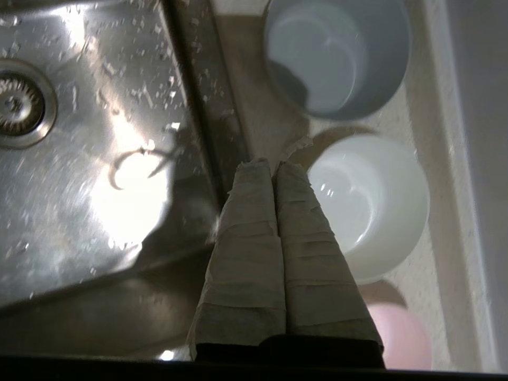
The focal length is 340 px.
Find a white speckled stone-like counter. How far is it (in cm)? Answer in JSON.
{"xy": [263, 113], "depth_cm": 30.1}
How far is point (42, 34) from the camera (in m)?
0.451
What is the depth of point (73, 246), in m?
0.478
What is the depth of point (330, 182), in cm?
31.6
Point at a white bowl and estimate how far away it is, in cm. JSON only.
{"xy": [370, 203], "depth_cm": 32.7}
